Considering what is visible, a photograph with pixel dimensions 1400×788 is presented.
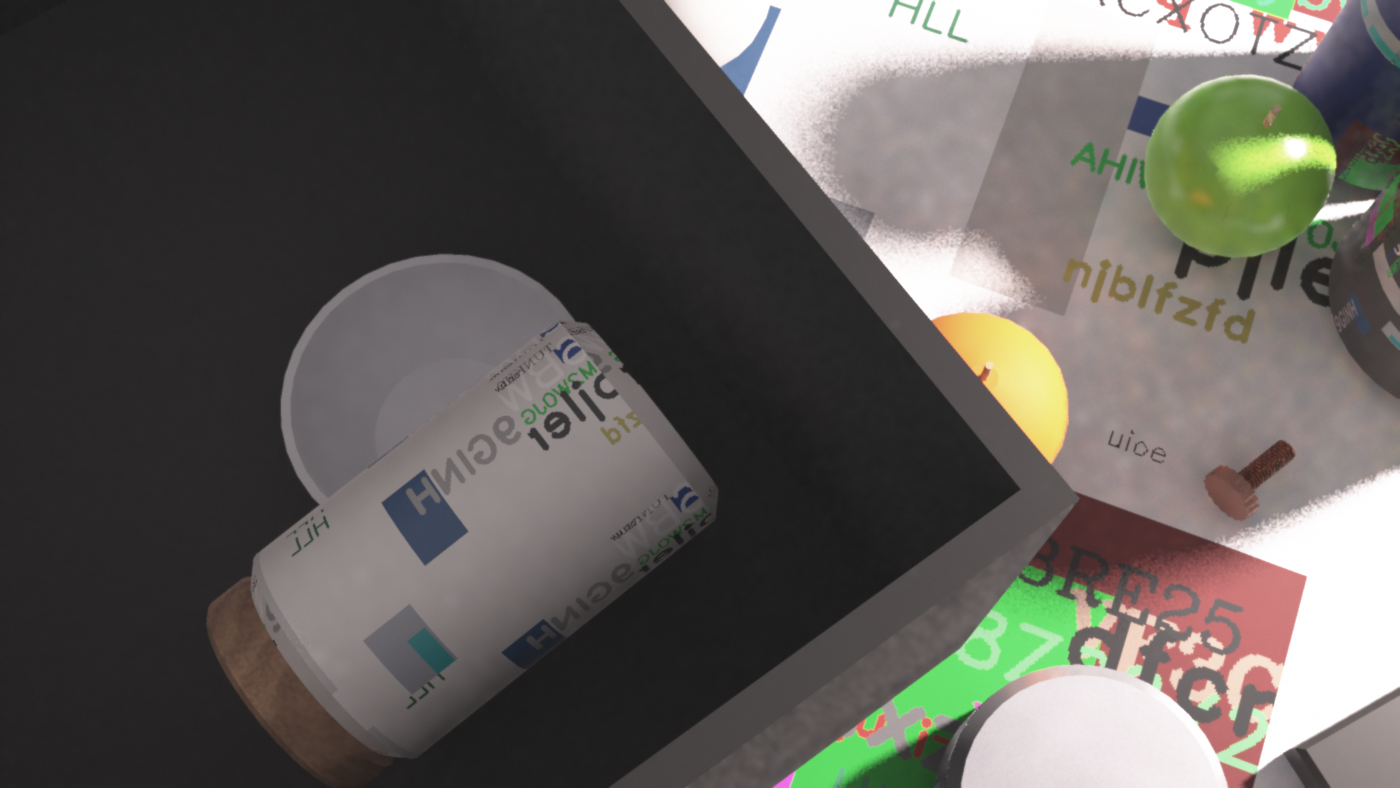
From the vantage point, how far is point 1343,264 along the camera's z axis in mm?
541

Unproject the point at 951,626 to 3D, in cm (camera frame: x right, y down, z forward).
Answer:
(6.7, 6.2, 42.0)

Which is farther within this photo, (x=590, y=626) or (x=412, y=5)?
(x=412, y=5)

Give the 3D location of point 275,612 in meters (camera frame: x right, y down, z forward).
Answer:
(-0.112, 0.057, 0.412)

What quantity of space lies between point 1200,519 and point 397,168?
0.308 metres

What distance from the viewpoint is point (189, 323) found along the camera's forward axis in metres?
0.549

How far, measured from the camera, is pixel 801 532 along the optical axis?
0.524 metres

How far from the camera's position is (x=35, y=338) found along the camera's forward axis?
0.547 meters

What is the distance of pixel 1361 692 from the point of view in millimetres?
508

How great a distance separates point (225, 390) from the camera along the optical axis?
54.1 centimetres

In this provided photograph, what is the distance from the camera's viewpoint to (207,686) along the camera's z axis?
19.88 inches

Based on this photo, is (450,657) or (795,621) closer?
(450,657)

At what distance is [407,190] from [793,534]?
0.617ft

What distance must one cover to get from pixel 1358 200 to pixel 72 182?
467mm

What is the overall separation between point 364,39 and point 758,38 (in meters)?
0.148

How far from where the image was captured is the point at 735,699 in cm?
33.8

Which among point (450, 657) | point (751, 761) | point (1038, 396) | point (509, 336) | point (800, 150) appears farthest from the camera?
point (800, 150)
